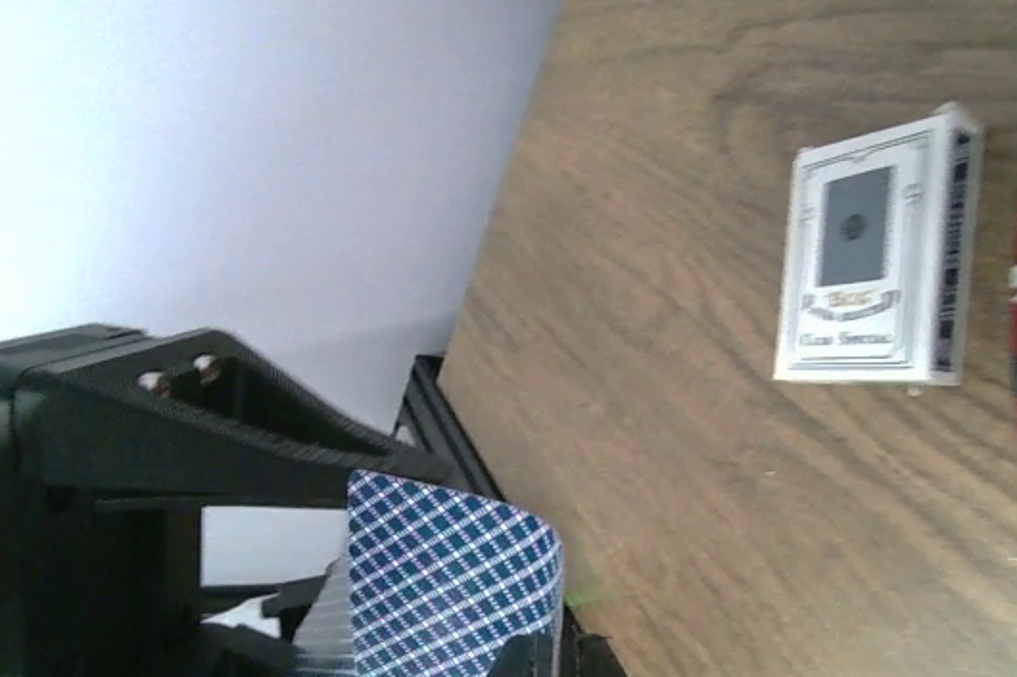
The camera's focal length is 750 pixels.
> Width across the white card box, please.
67 mm
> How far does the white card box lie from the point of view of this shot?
259 mm
